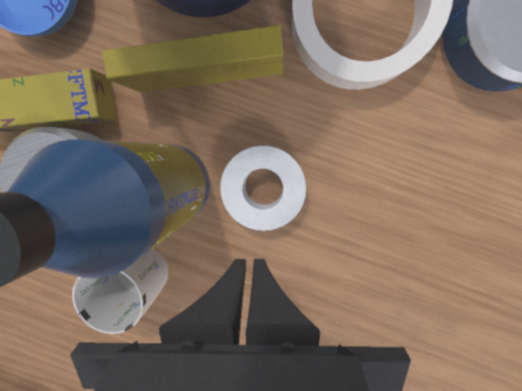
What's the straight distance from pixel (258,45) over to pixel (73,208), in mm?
136 mm
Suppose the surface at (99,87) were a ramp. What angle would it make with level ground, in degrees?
90 degrees
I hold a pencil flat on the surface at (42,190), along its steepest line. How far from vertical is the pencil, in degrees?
35 degrees
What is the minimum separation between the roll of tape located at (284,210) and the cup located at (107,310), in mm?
78 mm
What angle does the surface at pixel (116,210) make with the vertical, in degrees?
35 degrees
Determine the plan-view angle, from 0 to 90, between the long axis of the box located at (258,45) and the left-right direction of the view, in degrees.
6 degrees
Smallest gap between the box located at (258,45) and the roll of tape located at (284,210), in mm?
53 mm
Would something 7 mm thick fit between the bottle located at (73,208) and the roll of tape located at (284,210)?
Yes
